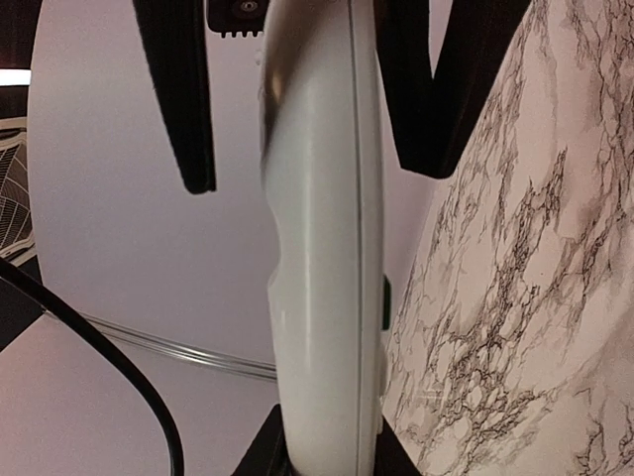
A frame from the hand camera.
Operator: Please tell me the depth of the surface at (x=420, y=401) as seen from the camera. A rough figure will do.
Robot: 43 centimeters from the camera.
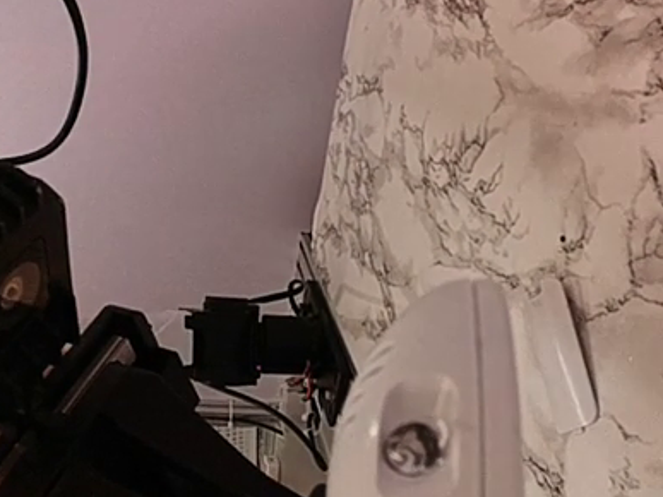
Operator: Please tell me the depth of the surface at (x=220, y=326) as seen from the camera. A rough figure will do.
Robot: 56 centimeters from the camera.
